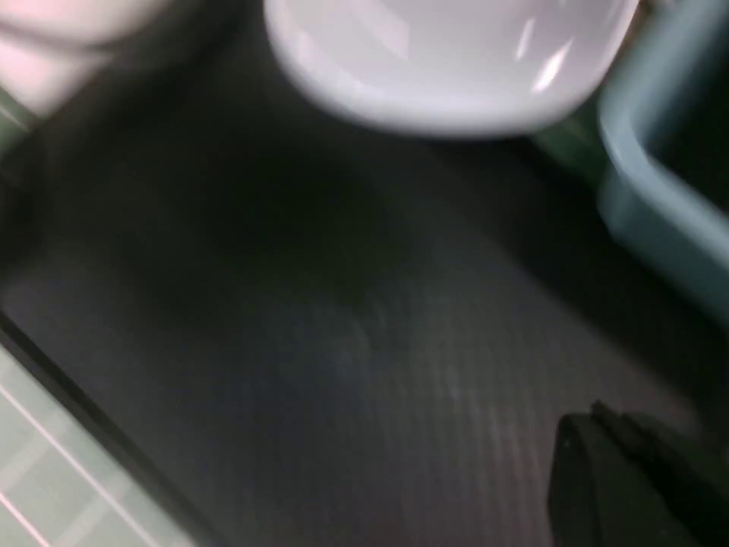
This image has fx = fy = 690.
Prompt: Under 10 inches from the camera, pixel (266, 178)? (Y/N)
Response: N

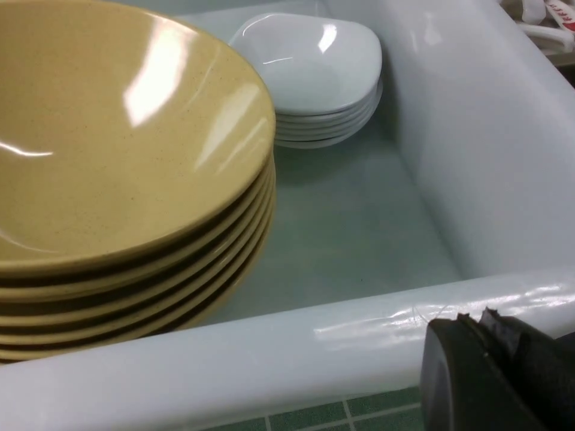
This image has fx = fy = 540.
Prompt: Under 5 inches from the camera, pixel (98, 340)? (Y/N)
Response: N

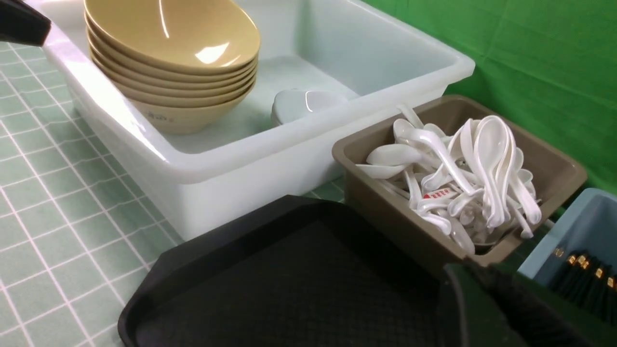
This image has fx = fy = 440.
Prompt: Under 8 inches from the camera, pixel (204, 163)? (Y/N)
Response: N

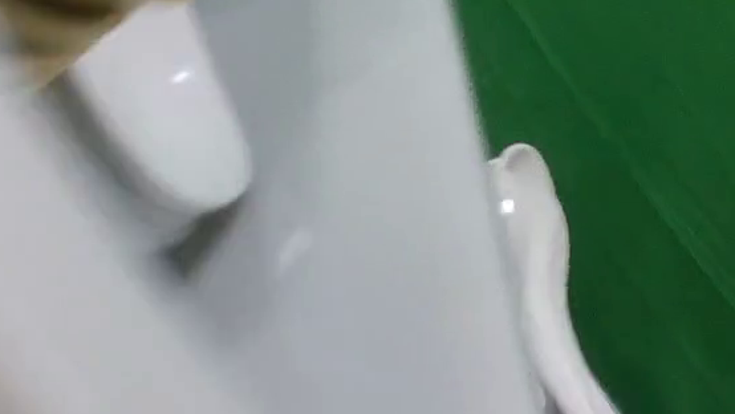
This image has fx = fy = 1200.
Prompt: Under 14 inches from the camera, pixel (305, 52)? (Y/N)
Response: N

